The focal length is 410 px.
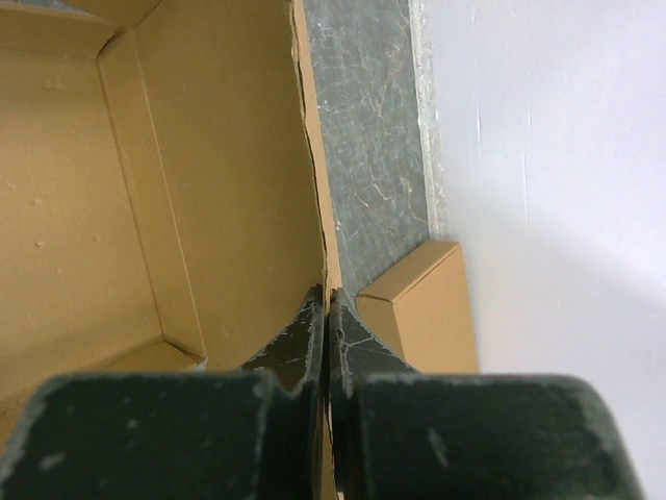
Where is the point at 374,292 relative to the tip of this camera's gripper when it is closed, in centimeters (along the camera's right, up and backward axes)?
(5.7, -3.8, -39.7)

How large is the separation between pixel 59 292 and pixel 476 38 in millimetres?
569

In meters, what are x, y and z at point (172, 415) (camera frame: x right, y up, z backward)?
(-0.013, -0.013, -0.032)

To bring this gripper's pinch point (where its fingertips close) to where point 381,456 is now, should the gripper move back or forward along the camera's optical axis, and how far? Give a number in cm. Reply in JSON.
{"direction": "back", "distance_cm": 11.7}

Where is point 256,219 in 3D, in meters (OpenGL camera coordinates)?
(-0.041, 0.017, -0.220)

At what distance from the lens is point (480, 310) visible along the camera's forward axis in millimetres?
671

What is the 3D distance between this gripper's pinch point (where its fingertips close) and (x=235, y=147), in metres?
0.111

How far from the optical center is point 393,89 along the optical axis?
1.898ft

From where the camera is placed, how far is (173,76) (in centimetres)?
24.3

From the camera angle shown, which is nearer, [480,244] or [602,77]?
[602,77]

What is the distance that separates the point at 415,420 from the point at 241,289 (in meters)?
0.232

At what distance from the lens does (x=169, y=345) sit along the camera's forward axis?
36.6 cm

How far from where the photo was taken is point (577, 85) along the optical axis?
19.20 inches

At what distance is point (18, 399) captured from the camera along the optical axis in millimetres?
304

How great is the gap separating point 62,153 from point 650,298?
649mm

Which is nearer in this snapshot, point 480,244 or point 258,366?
point 258,366

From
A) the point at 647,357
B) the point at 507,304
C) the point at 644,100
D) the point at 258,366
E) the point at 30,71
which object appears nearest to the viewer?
the point at 258,366

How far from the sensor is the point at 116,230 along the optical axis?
336 millimetres

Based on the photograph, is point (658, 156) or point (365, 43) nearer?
point (658, 156)

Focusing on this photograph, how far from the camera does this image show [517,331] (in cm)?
64.0

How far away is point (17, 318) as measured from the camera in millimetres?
297

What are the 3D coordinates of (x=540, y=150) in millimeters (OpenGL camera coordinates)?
(275, 134, -535)

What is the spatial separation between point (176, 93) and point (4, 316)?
8.16 inches

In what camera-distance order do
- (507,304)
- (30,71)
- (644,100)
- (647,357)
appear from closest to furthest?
(30,71) < (644,100) < (647,357) < (507,304)

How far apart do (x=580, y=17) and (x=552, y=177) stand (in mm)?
187

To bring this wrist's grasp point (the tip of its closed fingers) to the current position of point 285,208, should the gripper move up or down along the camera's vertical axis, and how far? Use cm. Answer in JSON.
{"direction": "up", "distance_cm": 3.8}
